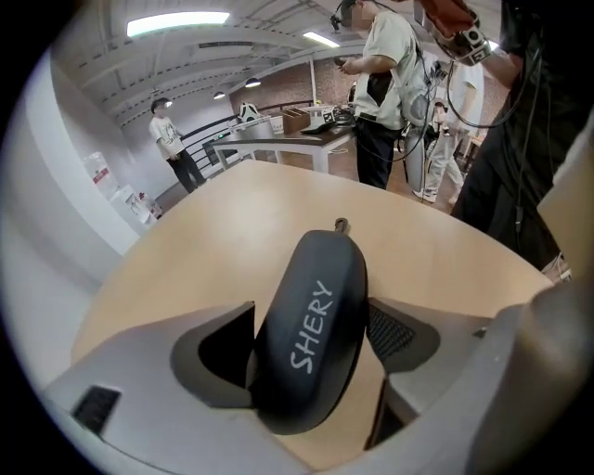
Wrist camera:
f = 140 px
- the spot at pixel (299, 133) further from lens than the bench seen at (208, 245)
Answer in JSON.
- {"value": true}
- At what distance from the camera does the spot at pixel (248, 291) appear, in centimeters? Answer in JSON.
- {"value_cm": 17.2}
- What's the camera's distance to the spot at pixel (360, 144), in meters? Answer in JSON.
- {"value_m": 0.665}
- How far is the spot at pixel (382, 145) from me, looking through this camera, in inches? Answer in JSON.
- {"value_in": 24.1}
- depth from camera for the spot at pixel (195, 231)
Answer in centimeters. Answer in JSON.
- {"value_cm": 26.2}
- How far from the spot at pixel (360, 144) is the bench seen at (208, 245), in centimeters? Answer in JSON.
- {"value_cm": 84.8}
